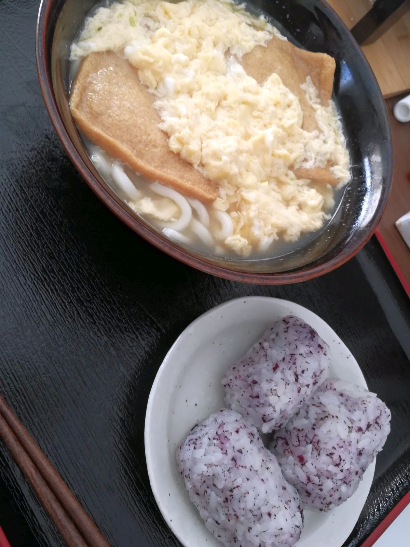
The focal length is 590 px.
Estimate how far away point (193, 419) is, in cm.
29.5
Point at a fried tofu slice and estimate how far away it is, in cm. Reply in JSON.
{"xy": [293, 79], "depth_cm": 34.5}
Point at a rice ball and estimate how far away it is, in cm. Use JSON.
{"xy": [332, 443], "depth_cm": 28.7}
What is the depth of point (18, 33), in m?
0.308
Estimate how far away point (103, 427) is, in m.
0.278
